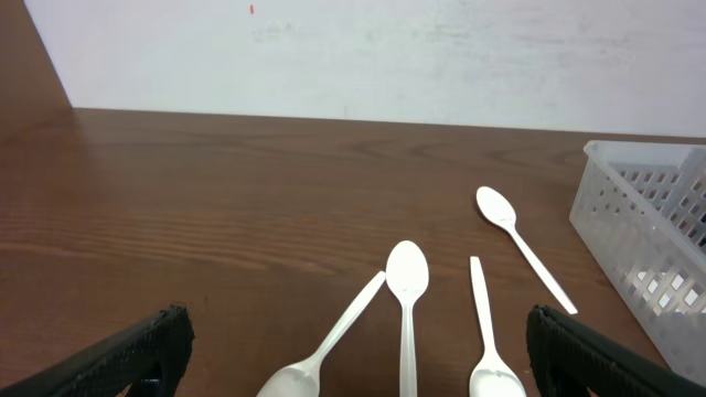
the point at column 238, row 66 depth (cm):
57.2
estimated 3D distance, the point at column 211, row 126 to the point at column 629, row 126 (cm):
67.8
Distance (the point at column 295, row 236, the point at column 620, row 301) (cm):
30.1
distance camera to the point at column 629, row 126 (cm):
56.9
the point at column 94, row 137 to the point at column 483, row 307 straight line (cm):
60.0
